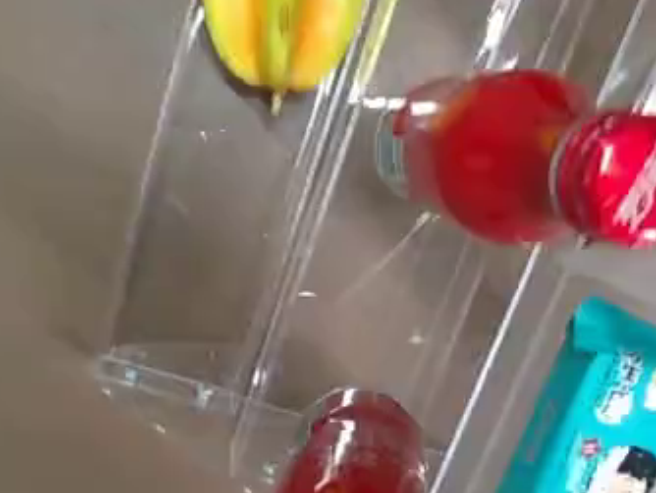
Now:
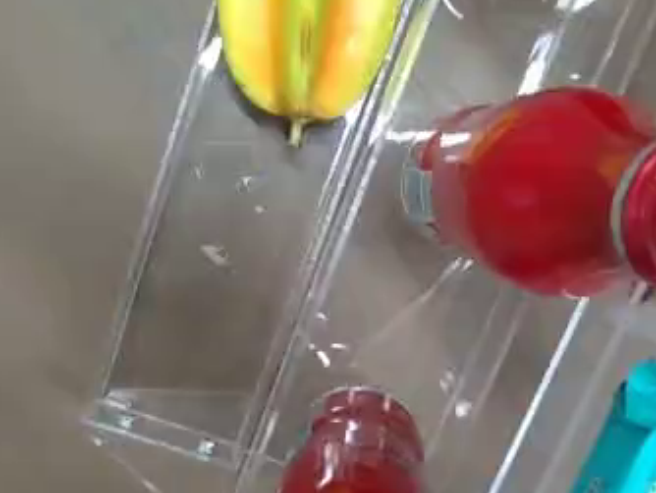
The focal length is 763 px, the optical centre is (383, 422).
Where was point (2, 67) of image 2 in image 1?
[1, 48]
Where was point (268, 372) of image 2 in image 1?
[258, 324]
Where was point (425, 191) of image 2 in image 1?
[397, 154]
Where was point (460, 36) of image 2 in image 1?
[423, 9]
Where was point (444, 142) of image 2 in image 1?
[414, 111]
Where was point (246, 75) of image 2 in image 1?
[230, 51]
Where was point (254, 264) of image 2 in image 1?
[242, 225]
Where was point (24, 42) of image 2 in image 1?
[20, 24]
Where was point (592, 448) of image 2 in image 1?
[548, 374]
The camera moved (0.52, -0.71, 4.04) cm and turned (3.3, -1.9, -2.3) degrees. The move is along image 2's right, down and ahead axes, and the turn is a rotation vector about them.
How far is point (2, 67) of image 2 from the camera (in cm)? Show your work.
Same point in image 1: (1, 48)
Lens distortion: small
Corrected for the turn = (1, 48) rotated by (-3.3, 1.9, 2.3) degrees = (55, 92)
Shift in x = 55 - 2 = 53 px
Pixels from centre = 55 - 383 = -328 px
Depth = (focal length × move right - pixels from centre × move ahead) / shift = (763 × 0.52 - (-328) × 4.04) / 53 = (396.76 - (-1325.12)) / 53 = 1721.88 / 53 = 32.5 cm
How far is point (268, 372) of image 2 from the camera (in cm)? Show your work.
Same point in image 1: (258, 324)
Lens distortion: small
Corrected for the turn = (258, 324) rotated by (-3.3, 1.9, 2.3) degrees = (288, 364)
Shift in x = 288 - 268 = 20 px
Pixels from centre = 288 - 383 = -95 px
Depth = (focal length × move right - pixels from centre × move ahead) / shift = (763 × 0.52 - (-95) × 4.04) / 20 = (396.76 - (-383.8)) / 20 = 780.56 / 20 = 39.0 cm
